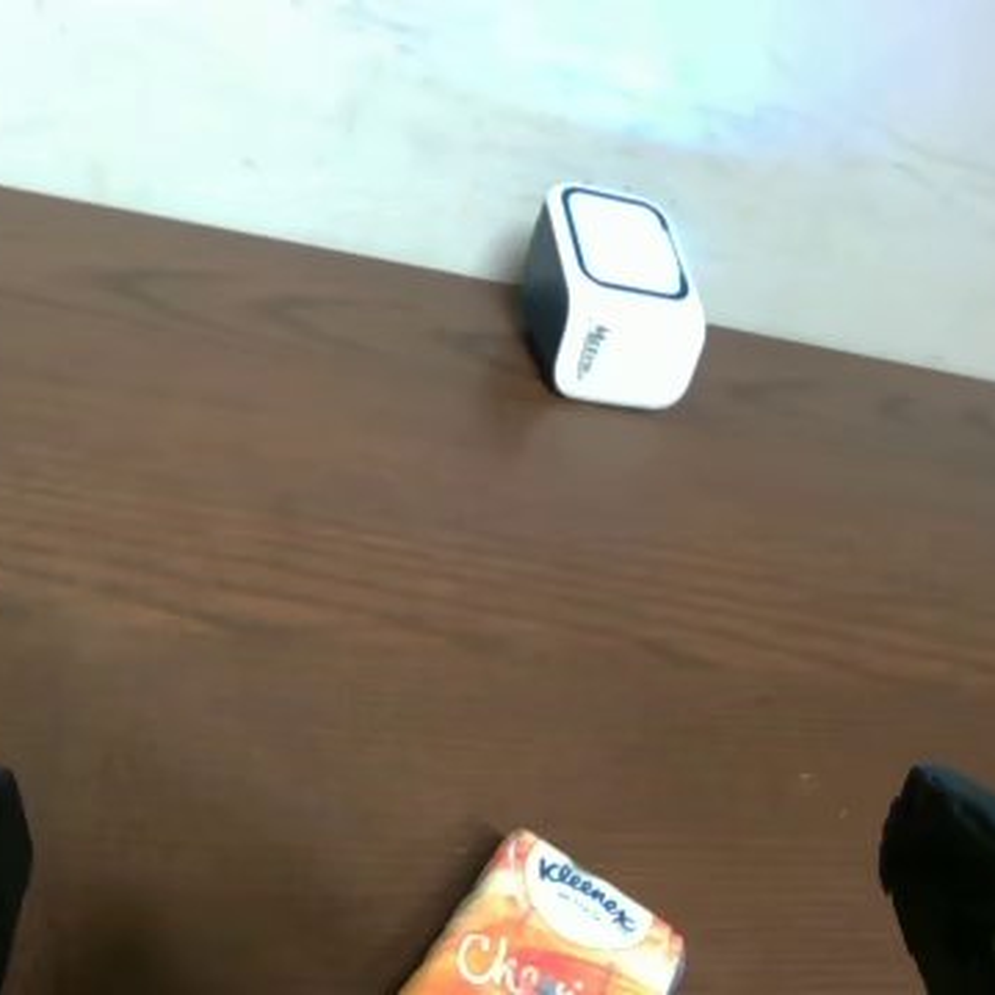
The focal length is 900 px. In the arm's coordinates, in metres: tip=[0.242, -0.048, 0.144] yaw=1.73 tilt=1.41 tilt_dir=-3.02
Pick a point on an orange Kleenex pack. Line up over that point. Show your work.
Orange Kleenex pack: at (570, 927)
Spot straight below the gripper: below the picture
Gap right in the picture ≈ 0.070 m
Gap up in the picture ≈ 0.065 m
Picture right, in the arm's axes = (cos(yaw), sin(yaw)) = (cos(1.73), sin(1.73)) = (-0.159, 0.987)
Picture up, in the arm's axes = (-sin(yaw), cos(yaw)) = (-0.987, -0.159)
Move = gap right × picture right + gap up × picture up = 0.070 × (-0.159, 0.987) + 0.065 × (-0.987, -0.159) = (-0.075, 0.059) m
New position = tip + move = (0.242, -0.048) + (-0.075, 0.059) = (0.167, 0.011) m
Distance to move = √((-0.075)² + 0.059²) = 0.095 m
Already lined up (within 0.02 m)? 0.095 ≥ 0.02, so no
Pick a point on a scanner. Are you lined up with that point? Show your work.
Scanner: at (614, 294)
Spot straight below the gripper: below the picture
Gap right in the picture ≈ 0.113 m
Gap up in the picture ≈ 0.403 m
Picture right, in the arm's axes = (cos(yaw), sin(yaw)) = (cos(1.73), sin(1.73)) = (-0.159, 0.987)
Picture up, in the arm's axes = (-sin(yaw), cos(yaw)) = (-0.987, -0.159)
Move = gap right × picture right + gap up × picture up = 0.113 × (-0.159, 0.987) + 0.403 × (-0.987, -0.159) = (-0.416, 0.047) m
New position = tip + move = (0.242, -0.048) + (-0.416, 0.047) = (-0.174, -0.001) m
Distance to move = √((-0.416)² + 0.047²) = 0.419 m
Lined up (within 0.02 m)? 0.419 ≥ 0.02, so no
